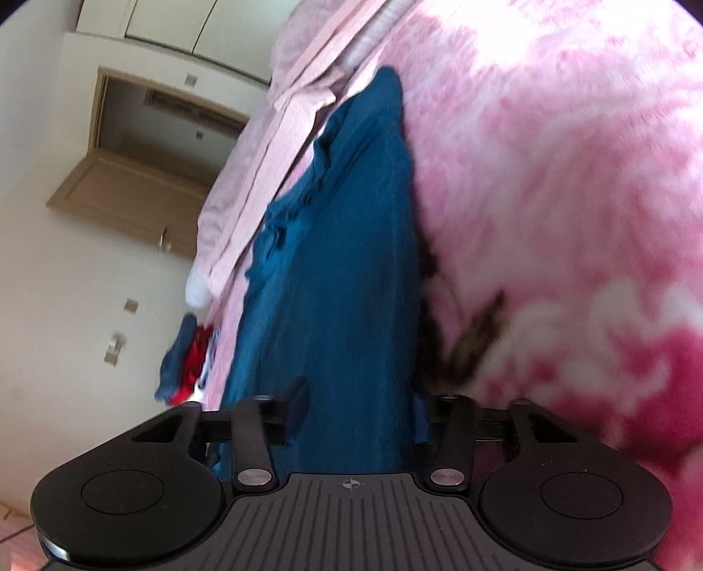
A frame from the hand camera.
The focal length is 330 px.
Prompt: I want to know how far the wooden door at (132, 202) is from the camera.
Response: The camera is 1968 mm from the wooden door at (132, 202).

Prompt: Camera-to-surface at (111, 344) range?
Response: 1593 mm, roughly.

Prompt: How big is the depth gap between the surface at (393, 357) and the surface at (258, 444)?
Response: Something like 93 mm.

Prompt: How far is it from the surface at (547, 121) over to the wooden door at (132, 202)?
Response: Roughly 2615 mm.

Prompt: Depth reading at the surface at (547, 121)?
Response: The surface at (547, 121) sits about 136 mm away.

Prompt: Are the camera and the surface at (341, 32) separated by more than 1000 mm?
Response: no

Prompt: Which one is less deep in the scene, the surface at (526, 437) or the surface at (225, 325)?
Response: The surface at (526, 437).

